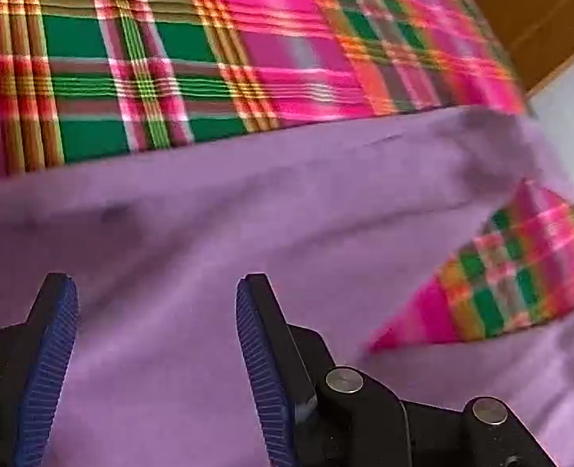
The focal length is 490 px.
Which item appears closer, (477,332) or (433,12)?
(477,332)

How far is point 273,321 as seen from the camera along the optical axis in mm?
102

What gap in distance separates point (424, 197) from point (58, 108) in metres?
0.252

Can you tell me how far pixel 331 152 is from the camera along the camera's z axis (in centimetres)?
31.0

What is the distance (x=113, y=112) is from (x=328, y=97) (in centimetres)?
16.6

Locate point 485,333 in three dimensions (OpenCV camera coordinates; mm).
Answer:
(158, 80, 361)

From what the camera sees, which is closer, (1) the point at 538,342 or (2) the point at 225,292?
(2) the point at 225,292

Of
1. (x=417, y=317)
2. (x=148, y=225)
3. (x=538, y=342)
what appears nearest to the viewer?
(x=148, y=225)

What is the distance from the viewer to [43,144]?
0.732 ft

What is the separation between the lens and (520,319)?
396 millimetres

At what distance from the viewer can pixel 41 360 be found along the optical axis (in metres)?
0.082

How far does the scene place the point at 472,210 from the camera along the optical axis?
1.224ft

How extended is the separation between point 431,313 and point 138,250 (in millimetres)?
209

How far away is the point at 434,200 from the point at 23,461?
1.085ft

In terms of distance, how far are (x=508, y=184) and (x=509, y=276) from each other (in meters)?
0.084

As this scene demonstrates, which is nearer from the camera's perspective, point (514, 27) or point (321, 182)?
point (321, 182)

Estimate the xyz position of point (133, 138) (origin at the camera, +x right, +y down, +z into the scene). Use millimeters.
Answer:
(-82, -51, 254)

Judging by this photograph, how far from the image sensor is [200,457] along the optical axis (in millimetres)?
201

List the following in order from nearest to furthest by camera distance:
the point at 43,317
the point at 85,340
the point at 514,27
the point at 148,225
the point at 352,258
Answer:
the point at 43,317 < the point at 85,340 < the point at 148,225 < the point at 352,258 < the point at 514,27

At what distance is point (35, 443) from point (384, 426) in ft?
0.191

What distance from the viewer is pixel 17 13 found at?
239mm

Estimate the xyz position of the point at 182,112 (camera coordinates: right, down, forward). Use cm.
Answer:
(-6.0, -7.1, 27.8)

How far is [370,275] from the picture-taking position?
0.960 ft
